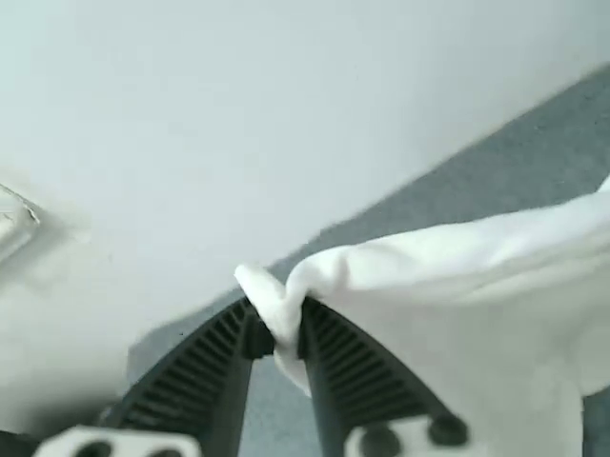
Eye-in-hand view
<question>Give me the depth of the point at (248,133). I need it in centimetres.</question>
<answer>About 46.4 cm</answer>
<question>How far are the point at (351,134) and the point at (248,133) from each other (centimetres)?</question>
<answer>About 11.7 cm</answer>
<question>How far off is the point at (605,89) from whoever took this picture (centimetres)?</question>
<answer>About 46.5 cm</answer>
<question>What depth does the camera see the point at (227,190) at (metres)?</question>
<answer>About 0.510 m</answer>
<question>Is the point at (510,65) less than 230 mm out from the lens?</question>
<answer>No</answer>
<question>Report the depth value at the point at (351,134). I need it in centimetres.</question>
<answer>About 49.0 cm</answer>
